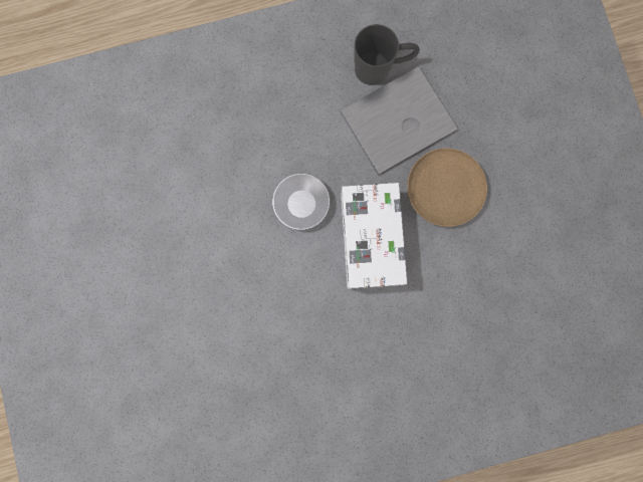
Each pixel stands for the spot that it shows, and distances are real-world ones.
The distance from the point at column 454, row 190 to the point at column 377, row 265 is 207 mm.
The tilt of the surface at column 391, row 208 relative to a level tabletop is 0 degrees.
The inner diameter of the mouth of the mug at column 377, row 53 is 68 mm.
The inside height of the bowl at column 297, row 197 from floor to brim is 23 mm.
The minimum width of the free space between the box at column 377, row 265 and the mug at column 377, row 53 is 189 mm.
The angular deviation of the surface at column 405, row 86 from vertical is 90 degrees.
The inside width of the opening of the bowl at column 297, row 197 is 93 mm.
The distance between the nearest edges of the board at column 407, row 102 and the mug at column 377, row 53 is 9 mm.
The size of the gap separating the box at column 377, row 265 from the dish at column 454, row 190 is 22 mm.
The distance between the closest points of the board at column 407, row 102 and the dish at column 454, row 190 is 13 mm.
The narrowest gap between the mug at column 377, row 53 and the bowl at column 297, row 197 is 193 mm.
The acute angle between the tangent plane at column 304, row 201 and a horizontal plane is 0 degrees.
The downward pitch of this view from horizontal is 84 degrees.
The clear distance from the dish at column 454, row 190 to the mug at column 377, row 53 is 151 mm.
